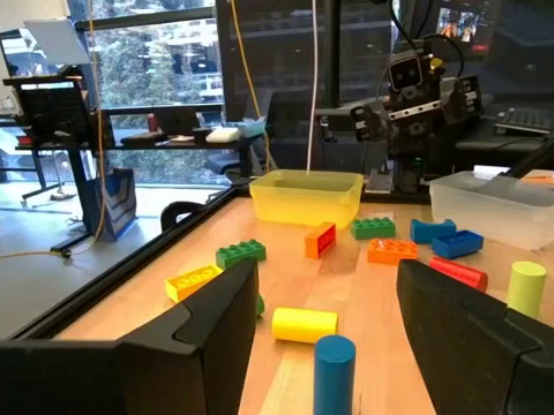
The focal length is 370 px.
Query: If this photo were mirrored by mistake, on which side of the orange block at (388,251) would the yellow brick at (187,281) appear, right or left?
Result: right
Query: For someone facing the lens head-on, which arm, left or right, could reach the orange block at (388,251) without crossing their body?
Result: left
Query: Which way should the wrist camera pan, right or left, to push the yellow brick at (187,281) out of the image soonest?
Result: right
